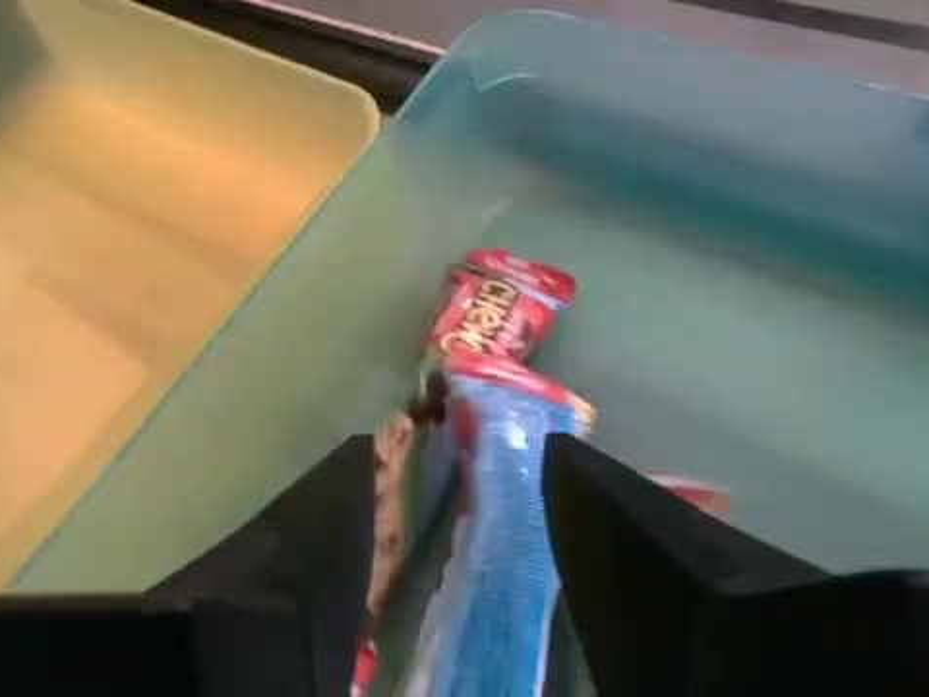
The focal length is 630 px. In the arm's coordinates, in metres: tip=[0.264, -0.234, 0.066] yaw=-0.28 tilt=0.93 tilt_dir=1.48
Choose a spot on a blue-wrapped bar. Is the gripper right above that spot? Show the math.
Blue-wrapped bar: at (496, 506)
Going straight down, the gripper lands at: (495, 528)
Gap right in the image ≈ 0.002 m
Gap up in the image ≈ 0.005 m
Image right, in the arm's axes = (cos(yaw), sin(yaw)) = (cos(-0.28), sin(-0.28)) = (0.961, -0.276)
Image up, in the arm's axes = (-sin(yaw), cos(yaw)) = (0.276, 0.961)
Move = gap right × image right + gap up × image up = 0.002 × (0.961, -0.276) + 0.005 × (0.276, 0.961) = (0.003, 0.004) m
Goal = tip + move = (0.264, -0.234) + (0.003, 0.004) = (0.267, -0.230) m
Distance to move = √(0.003² + 0.004²) = 0.005 m
Lined up (within 0.02 m)? 0.005 < 0.02, so yes
